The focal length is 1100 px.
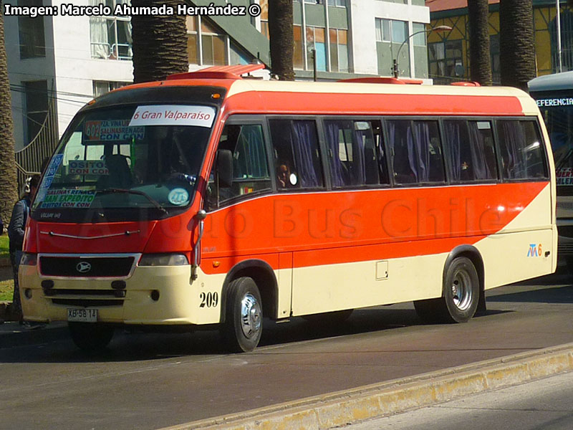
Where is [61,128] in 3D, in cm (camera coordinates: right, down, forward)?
(-818, -314, 4012)

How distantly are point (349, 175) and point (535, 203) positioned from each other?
3579 mm

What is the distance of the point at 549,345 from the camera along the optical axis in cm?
1060

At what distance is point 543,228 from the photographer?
15.4 m

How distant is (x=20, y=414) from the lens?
8109 millimetres

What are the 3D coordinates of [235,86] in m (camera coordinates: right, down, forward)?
(-0.55, -1.38, 11.81)

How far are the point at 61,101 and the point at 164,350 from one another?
93.8ft

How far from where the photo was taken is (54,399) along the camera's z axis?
8.77 m

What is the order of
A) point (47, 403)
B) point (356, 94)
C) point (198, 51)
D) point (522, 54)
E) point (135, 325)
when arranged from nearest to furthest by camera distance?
point (47, 403) < point (135, 325) < point (356, 94) < point (522, 54) < point (198, 51)

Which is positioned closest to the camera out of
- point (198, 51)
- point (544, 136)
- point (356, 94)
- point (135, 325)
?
point (135, 325)

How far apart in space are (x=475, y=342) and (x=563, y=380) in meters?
2.12

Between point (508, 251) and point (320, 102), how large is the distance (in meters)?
3.77

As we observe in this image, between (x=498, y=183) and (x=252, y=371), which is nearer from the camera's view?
(x=252, y=371)

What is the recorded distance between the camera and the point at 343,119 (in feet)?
42.5

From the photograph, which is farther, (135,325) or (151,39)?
(151,39)

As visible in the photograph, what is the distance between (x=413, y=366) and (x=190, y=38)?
37189 mm

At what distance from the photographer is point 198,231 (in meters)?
11.0

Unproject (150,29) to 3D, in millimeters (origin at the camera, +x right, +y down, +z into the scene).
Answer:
(-2031, -2766, 16391)

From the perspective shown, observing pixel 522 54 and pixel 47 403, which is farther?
pixel 522 54

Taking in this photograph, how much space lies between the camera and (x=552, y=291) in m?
18.2

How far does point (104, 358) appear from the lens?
1167cm

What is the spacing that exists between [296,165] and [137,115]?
1.88 m

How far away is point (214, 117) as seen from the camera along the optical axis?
11445 mm
